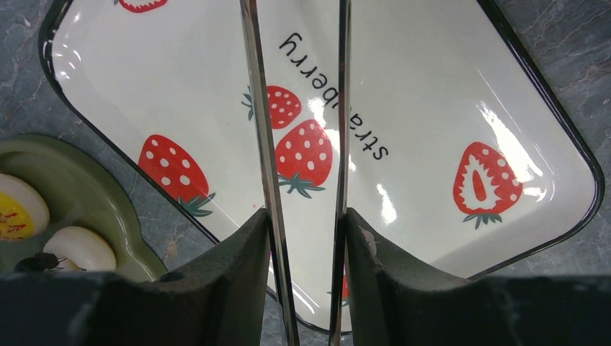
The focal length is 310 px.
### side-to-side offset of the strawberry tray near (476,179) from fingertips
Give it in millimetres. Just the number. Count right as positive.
122

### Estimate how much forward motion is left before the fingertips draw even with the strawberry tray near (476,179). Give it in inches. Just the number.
2.3

